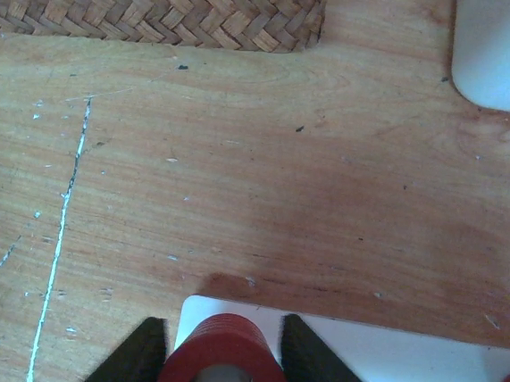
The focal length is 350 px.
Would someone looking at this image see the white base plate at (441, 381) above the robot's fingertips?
No.
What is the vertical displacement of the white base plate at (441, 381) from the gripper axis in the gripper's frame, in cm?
Down 4.6 cm.
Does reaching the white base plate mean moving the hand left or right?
Right.
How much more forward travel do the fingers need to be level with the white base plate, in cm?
About 2.0 cm.
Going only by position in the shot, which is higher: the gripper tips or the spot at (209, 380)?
The gripper tips.
